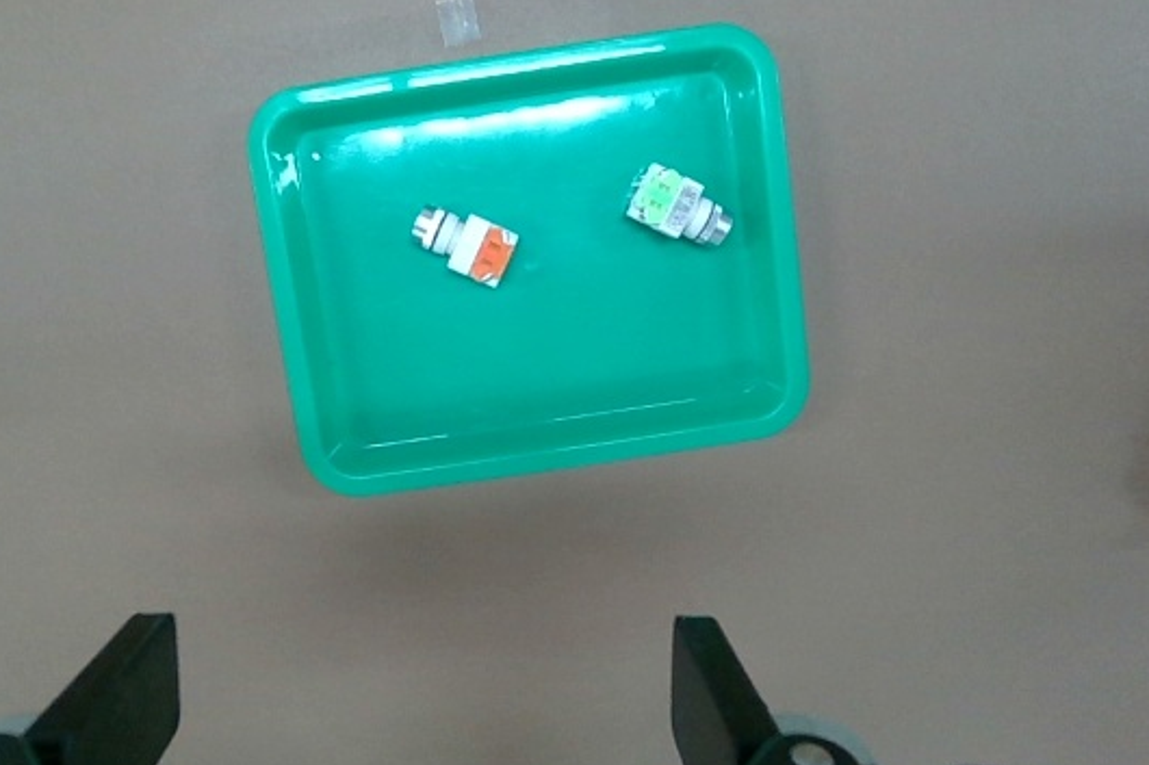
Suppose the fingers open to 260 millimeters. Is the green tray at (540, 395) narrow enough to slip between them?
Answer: no
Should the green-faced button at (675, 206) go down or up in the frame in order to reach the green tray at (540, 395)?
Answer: down
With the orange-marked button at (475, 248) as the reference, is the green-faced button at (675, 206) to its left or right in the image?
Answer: right
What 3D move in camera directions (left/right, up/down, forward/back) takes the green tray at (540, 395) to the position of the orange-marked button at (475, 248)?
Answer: left by 44 millimeters, up by 98 millimeters, back by 34 millimeters
